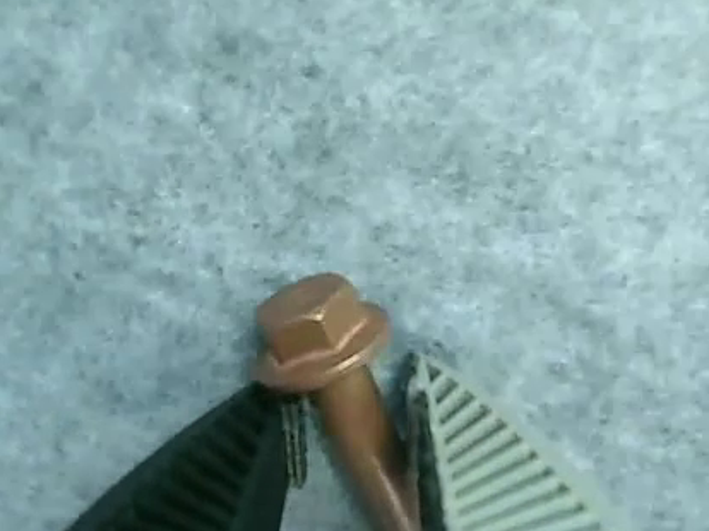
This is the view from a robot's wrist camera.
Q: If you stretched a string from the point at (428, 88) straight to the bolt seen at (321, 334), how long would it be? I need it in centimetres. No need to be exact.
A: 4 centimetres.
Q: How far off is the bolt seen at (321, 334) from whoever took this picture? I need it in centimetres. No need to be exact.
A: 11 centimetres.
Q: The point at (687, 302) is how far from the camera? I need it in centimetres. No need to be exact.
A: 12 centimetres.
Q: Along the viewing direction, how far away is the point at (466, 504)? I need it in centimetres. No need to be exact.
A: 9 centimetres.
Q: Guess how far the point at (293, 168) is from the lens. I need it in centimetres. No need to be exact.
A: 11 centimetres.
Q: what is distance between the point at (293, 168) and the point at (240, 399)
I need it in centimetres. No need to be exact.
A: 4 centimetres.
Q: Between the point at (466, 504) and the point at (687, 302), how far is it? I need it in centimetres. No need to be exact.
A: 5 centimetres.
